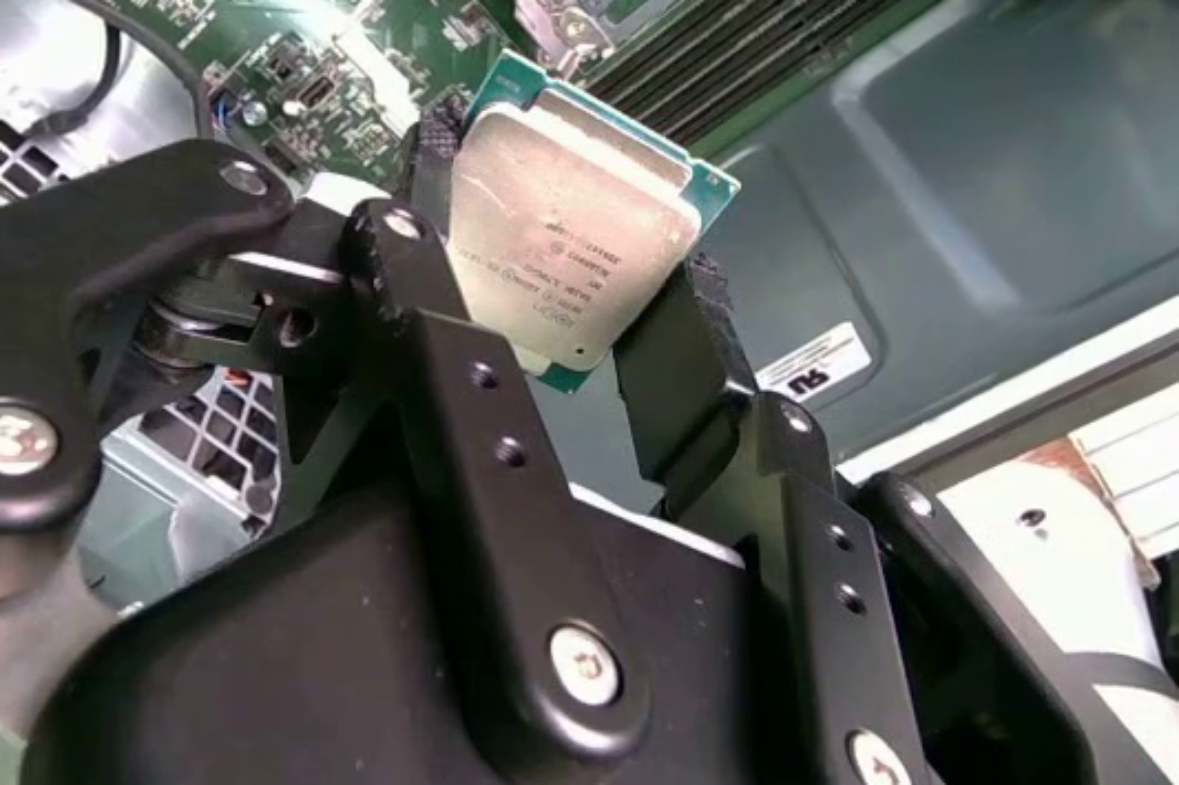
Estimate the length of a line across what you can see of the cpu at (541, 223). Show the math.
Physical size: about 4.1 cm
Edge pixels: (451, 172), (657, 289)
Size in pixels = sqrt((657 - 451)^2 + (289 - 172)^2) = 237 px
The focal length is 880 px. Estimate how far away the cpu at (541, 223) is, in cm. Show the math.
Depth = focal length * physical size / size in pixels = 880 * 4.1 / 237 = 15.2 cm
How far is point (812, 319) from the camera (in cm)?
21.8
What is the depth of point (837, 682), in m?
0.074
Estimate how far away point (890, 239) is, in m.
0.219
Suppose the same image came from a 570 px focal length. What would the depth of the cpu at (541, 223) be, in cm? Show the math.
Depth = focal length * physical size / size in pixels = 570 * 4.1 / 237 = 9.9 cm
